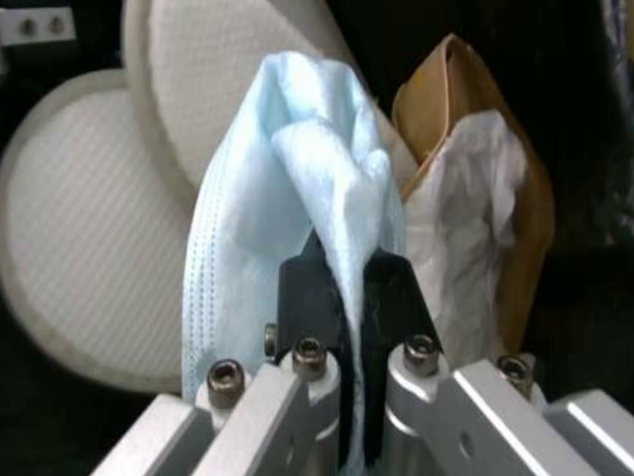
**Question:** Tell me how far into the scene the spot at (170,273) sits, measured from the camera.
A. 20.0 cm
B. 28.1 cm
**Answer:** A. 20.0 cm

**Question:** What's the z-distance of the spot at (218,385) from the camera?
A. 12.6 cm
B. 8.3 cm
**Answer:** B. 8.3 cm

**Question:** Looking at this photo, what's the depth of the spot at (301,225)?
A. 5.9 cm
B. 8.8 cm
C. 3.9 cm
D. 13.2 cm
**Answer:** D. 13.2 cm

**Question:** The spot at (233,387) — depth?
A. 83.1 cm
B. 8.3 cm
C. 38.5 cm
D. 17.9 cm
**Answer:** B. 8.3 cm

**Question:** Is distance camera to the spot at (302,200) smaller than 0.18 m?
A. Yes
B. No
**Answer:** A. Yes

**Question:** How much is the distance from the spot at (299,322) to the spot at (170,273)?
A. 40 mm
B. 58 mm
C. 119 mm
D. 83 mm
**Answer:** C. 119 mm

